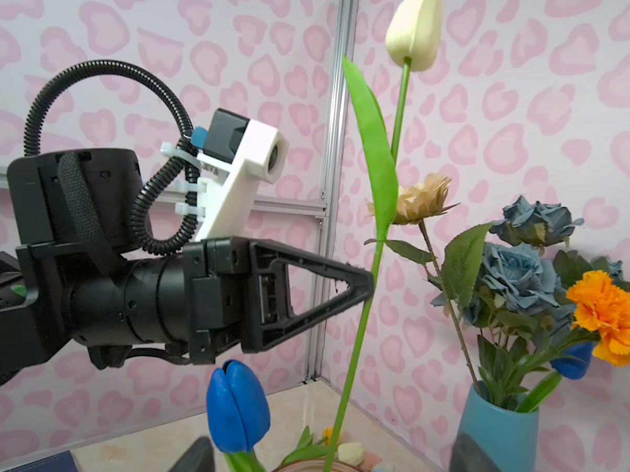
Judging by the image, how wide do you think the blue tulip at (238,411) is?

Approx. 0.031 m

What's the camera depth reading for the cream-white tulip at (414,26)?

Approx. 0.191 m

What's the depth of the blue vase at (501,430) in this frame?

Approx. 0.367 m

